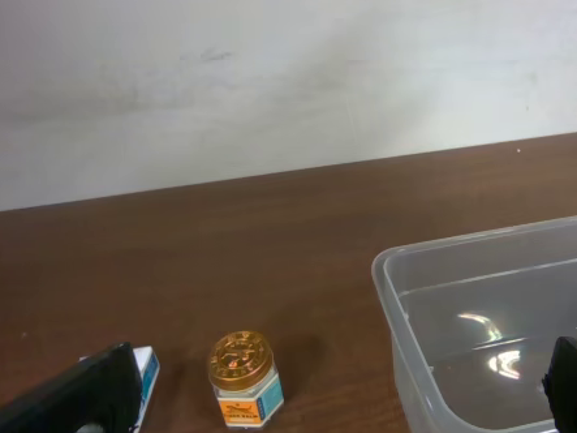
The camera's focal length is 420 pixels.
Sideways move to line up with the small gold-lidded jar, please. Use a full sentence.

The TCP must translate sideways to align with the small gold-lidded jar, by 6.0 centimeters left.

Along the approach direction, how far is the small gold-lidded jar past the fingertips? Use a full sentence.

Looking down the gripper's axis, the fingertips are behind the small gold-lidded jar by 10.8 centimeters.

